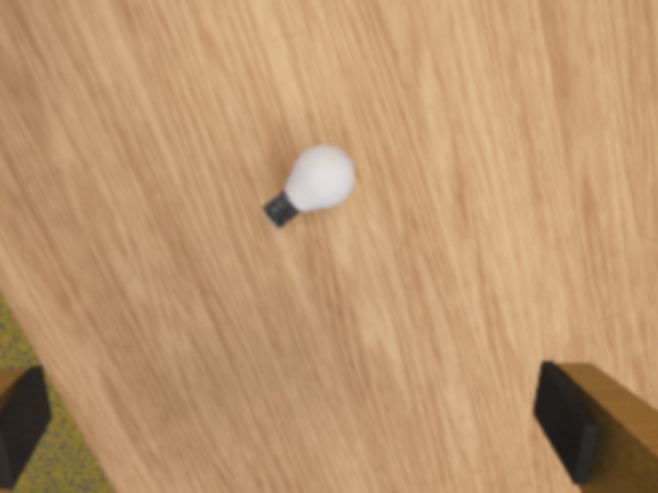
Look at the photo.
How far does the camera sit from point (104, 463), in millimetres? 363 mm
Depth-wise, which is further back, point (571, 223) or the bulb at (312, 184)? point (571, 223)
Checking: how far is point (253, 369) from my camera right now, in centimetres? 34.7 cm
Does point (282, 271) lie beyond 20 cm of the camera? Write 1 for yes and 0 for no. 1
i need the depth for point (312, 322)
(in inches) 13.4 in
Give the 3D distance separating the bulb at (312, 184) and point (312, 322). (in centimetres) 8.6 cm
